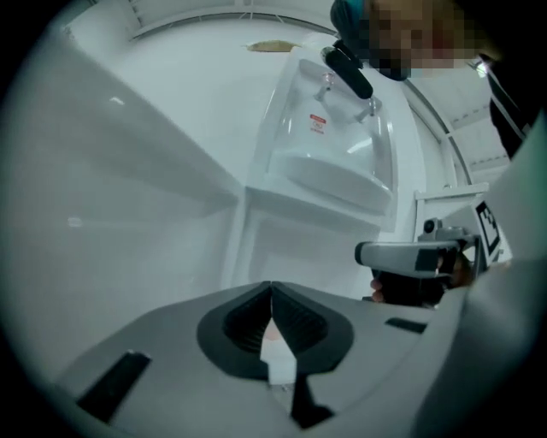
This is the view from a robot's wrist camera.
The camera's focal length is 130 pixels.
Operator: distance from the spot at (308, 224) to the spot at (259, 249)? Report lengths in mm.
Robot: 192 millimeters.
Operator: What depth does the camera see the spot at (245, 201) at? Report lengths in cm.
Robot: 17.0 centimeters.
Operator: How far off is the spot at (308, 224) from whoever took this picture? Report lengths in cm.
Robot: 21.1 centimeters.
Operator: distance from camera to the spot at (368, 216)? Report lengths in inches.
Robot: 7.1 inches.
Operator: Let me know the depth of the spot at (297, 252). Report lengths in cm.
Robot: 37.6 centimeters.
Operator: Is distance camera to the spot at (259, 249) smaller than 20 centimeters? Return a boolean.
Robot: False
